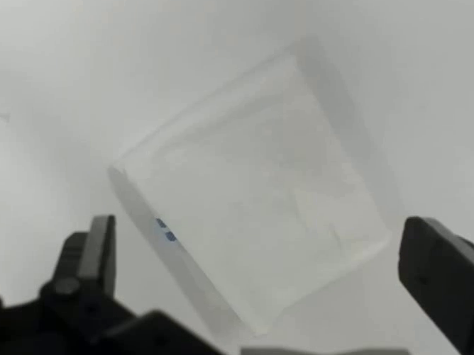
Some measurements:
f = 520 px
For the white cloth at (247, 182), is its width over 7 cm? yes
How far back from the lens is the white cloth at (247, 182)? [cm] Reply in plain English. I'd say 36.9 cm.
